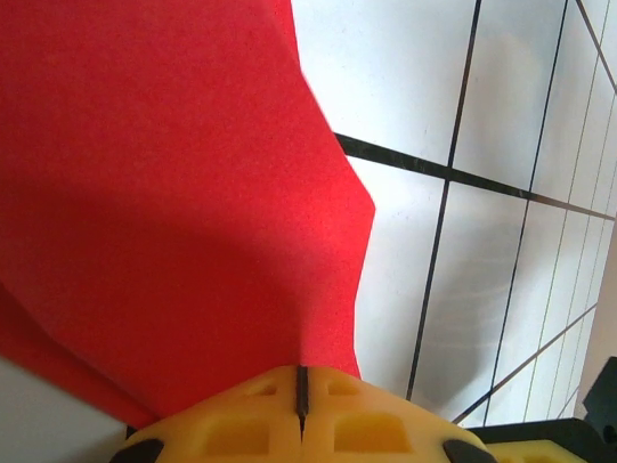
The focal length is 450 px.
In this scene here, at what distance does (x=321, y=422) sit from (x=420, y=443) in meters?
0.015

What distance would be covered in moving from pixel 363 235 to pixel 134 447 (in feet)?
0.217

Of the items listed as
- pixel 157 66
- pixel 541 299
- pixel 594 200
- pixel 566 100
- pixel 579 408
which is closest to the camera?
pixel 157 66

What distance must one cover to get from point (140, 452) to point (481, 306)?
0.537ft

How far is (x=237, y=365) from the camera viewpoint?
84 millimetres

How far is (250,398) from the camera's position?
3.01 inches

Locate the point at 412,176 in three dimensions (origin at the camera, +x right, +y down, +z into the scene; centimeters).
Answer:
(2.8, -1.5, 12.4)

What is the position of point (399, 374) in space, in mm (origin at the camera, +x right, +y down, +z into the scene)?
(28, 44, 141)

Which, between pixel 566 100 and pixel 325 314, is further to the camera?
pixel 566 100

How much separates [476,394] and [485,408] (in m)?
0.025

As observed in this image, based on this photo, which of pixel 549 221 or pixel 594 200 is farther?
pixel 594 200

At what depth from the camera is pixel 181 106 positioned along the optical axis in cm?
6.5

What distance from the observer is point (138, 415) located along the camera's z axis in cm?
6.9

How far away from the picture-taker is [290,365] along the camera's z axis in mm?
90

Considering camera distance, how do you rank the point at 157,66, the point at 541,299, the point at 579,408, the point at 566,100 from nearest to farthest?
the point at 157,66 → the point at 566,100 → the point at 541,299 → the point at 579,408

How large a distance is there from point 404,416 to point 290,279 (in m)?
0.033

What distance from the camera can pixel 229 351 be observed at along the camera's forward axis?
3.22 inches

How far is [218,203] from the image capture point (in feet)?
0.240

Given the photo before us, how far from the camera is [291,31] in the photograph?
7.8 centimetres

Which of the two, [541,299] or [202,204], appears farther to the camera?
[541,299]

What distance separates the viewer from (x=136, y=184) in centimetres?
6.2

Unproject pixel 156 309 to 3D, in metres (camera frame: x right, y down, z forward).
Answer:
(-0.023, 0.012, 0.068)

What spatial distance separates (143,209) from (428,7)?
0.091 metres
